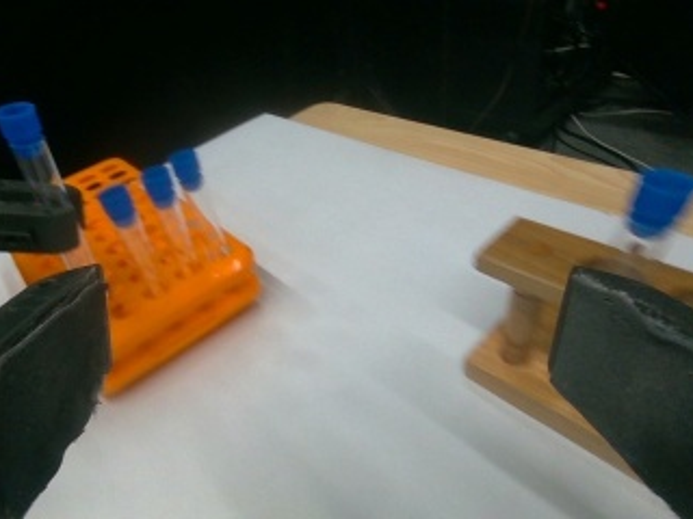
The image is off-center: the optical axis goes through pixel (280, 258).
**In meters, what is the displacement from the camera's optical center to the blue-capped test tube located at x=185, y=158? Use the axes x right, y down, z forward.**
(-0.053, -0.055, 0.260)

